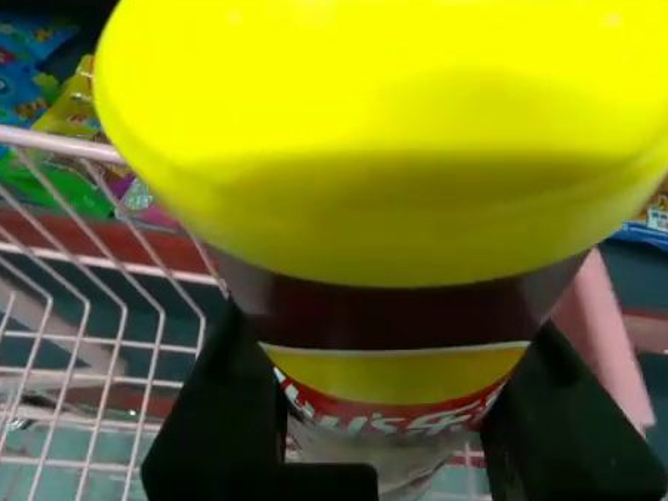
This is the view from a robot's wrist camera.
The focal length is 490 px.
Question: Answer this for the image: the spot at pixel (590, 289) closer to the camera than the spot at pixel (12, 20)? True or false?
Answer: True

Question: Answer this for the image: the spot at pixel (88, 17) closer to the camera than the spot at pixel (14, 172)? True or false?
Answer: False

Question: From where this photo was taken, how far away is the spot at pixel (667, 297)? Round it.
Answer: 43 cm

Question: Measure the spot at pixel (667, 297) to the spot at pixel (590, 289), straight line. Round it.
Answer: 33 cm

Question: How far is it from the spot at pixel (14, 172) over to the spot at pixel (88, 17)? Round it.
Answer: 23 cm

